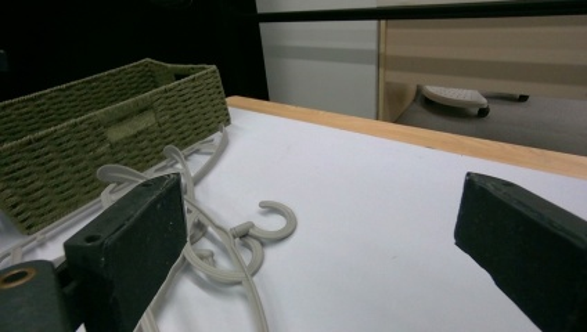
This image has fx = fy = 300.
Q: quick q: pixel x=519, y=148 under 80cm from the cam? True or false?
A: true
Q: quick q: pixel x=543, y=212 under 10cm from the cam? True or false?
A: true
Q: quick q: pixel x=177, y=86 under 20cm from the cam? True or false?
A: false
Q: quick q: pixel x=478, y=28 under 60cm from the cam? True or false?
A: false
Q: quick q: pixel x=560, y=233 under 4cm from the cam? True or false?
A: false
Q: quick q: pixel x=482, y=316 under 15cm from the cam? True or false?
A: false
